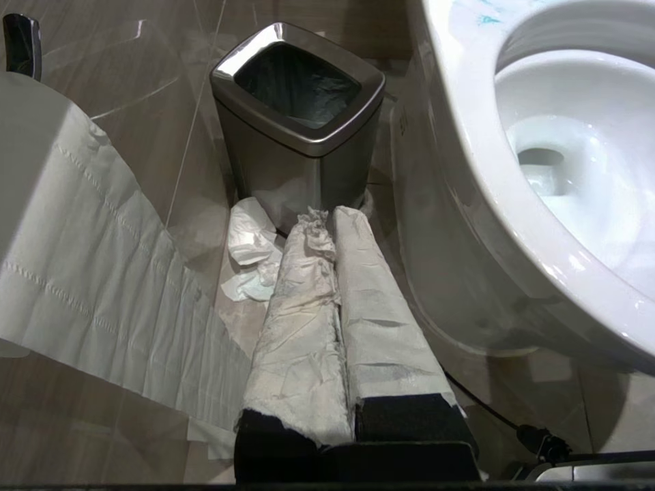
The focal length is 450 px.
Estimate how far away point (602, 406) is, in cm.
66.7
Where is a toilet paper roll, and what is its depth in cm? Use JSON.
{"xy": [19, 256], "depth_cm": 15.8}
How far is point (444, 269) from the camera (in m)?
0.651
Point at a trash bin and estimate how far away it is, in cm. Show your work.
Pixel: (298, 93)
Edge pixels: (225, 142), (380, 103)
Size in pixels = sqrt((380 - 225)^2 + (142 - 103)^2) = 160 px
Real size ≈ 24.2 cm
Distance from the camera = focal length * real size / size in pixels = 450 * 24.2 / 160 = 68.1 cm
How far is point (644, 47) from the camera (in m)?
0.509
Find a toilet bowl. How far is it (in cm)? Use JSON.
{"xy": [555, 120], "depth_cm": 58.7}
